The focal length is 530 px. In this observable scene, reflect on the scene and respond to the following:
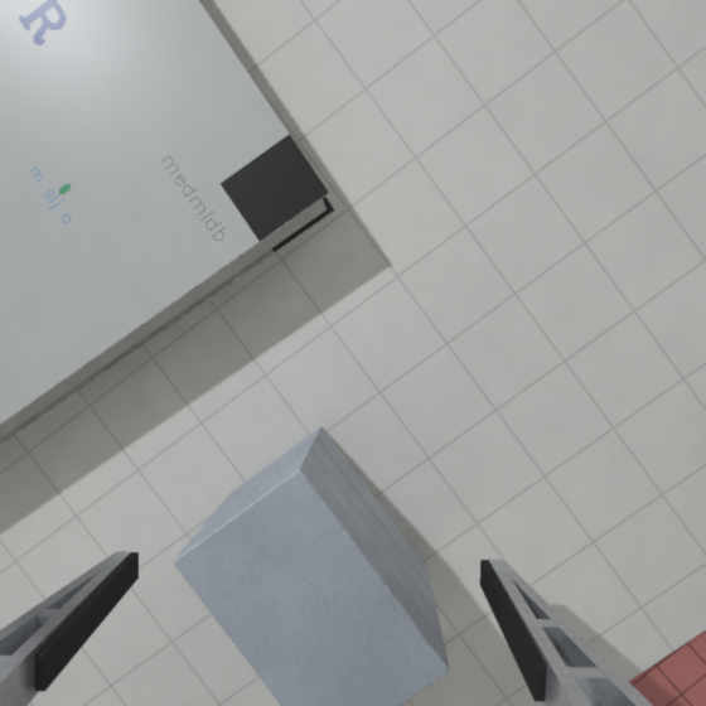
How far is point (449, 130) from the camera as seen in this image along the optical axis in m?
0.161

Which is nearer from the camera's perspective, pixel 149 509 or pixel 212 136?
pixel 212 136

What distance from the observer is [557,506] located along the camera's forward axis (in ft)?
0.543

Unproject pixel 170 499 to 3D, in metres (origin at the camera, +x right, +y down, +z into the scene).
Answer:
(-0.058, 0.047, 0.170)

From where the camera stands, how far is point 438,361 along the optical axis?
0.164 metres

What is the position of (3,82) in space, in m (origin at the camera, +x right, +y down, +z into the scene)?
(-0.094, -0.072, 0.143)

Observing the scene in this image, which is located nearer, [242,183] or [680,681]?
[242,183]

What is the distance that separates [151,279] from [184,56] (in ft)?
0.194

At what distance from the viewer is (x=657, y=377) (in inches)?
6.39

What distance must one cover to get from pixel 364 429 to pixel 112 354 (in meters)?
0.080

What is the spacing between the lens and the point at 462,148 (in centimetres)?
16.1

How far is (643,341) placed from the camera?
0.162m

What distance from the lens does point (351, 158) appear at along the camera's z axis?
0.162 metres

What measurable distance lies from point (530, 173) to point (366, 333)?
69mm

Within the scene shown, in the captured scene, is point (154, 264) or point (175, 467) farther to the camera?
point (175, 467)

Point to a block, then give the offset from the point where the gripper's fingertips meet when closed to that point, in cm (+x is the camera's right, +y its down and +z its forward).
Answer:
[318,585], offset (0.3, -0.4, -1.8)

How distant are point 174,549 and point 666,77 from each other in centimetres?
20.8

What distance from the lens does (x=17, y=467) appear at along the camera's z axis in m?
0.171
